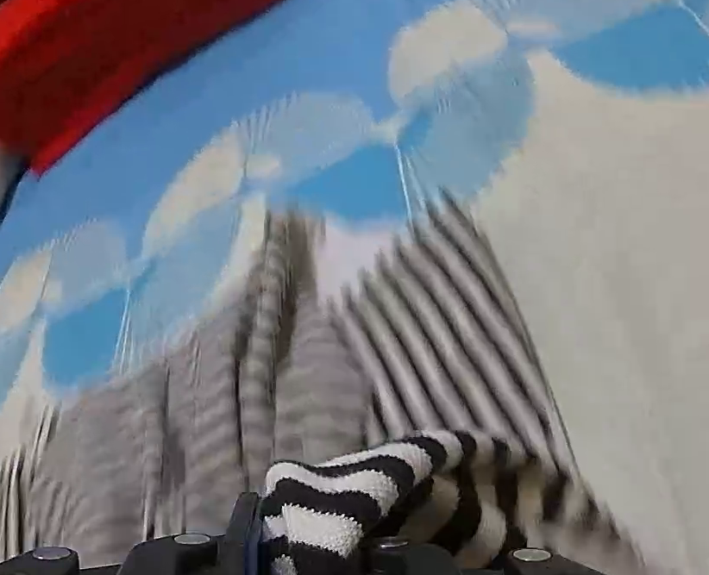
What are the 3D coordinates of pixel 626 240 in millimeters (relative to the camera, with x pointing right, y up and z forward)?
(165, 31, 369)

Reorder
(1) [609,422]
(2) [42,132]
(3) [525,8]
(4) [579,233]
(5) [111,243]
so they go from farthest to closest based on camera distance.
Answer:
(2) [42,132], (5) [111,243], (3) [525,8], (4) [579,233], (1) [609,422]

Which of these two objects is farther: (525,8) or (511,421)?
(525,8)

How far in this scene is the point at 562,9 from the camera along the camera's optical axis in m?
0.549

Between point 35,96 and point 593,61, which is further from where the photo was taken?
point 35,96

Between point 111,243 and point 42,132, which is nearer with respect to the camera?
point 111,243

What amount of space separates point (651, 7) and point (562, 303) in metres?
0.320

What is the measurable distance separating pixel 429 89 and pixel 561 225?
225mm

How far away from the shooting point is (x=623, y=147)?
41.5 cm

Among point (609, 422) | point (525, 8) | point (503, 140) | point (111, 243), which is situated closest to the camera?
point (609, 422)

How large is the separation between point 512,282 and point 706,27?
0.954 feet

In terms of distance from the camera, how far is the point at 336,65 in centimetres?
69.1

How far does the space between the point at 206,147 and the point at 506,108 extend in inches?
14.60

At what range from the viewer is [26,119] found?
3.127 ft

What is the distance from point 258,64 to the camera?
2.642ft

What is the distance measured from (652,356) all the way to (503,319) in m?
0.094

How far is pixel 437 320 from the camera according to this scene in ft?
1.297

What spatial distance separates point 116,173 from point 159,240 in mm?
244

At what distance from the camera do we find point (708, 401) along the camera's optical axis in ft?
0.938

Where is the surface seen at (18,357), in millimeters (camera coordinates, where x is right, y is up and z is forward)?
(-383, -73, 669)

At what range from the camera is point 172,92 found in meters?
0.907

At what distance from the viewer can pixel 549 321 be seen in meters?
0.364

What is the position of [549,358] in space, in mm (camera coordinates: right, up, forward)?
(109, -37, 350)
